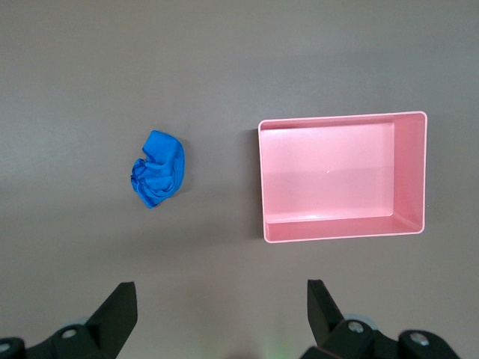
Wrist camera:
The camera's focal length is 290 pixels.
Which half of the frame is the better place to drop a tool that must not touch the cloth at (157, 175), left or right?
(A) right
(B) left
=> (A) right
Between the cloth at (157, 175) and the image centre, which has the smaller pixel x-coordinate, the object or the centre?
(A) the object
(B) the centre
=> (A) the object
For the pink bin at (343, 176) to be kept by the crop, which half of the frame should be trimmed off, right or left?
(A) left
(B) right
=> (A) left
